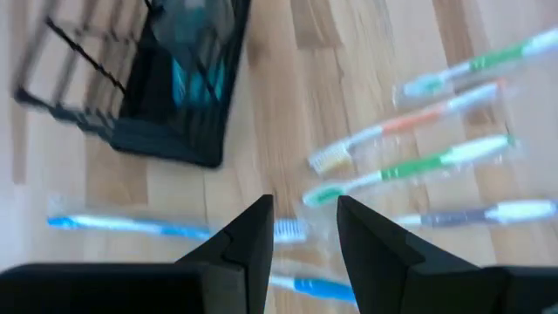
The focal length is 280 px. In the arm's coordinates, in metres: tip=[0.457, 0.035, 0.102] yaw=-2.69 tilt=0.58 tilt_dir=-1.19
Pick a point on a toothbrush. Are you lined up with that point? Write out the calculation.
Toothbrush: at (481, 147)
Where the gripper would land: (285, 213)
Offset right in the picture ≈ 0.161 m
Offset up in the picture ≈ 0.053 m
Picture right, in the arm's axes = (cos(yaw), sin(yaw)) = (cos(-2.69), sin(-2.69)) = (-0.900, -0.436)
Picture up, in the arm's axes = (-sin(yaw), cos(yaw)) = (0.436, -0.900)
Move = offset right × picture right + offset up × picture up = 0.161 × (-0.900, -0.436) + 0.053 × (0.436, -0.900) = (-0.122, -0.118) m
Goal = tip + move = (0.457, 0.035) + (-0.122, -0.118) = (0.335, -0.083) m
Length of the move = √((-0.122)² + (-0.118)²) = 0.170 m
Lined up (within 0.02 m)? 0.170 ≥ 0.02, so no
